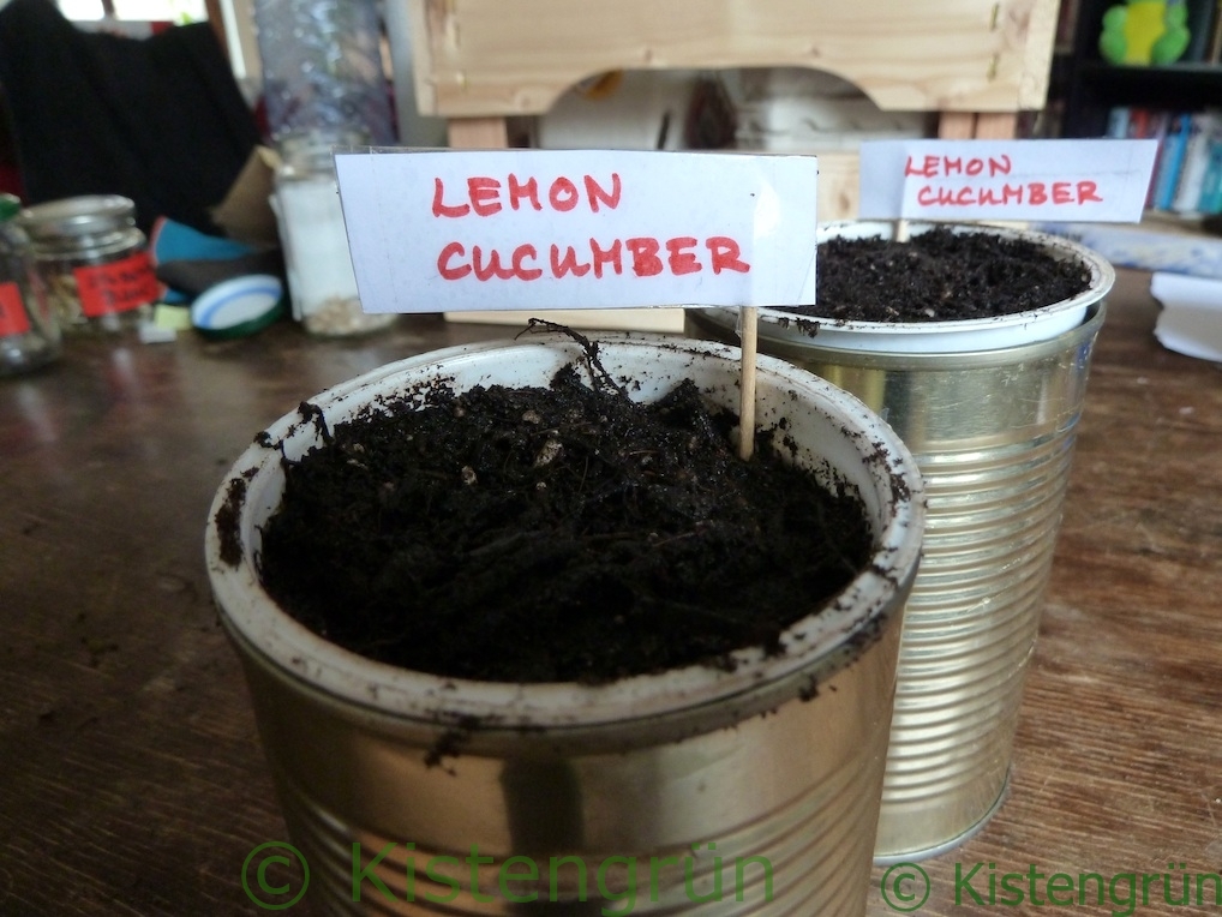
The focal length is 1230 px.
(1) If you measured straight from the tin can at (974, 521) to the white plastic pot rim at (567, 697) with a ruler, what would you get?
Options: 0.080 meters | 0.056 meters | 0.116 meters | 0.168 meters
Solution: 0.116 meters
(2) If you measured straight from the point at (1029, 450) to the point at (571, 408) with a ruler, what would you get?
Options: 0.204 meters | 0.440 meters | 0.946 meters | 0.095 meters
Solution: 0.095 meters
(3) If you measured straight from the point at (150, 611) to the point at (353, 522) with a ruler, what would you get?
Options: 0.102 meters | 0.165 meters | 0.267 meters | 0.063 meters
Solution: 0.165 meters
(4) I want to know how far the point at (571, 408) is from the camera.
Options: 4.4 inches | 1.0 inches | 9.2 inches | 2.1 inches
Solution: 9.2 inches
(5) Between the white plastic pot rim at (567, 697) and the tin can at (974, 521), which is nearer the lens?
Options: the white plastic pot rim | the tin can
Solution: the white plastic pot rim
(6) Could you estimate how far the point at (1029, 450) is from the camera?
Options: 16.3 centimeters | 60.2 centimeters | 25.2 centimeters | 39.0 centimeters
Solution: 25.2 centimeters
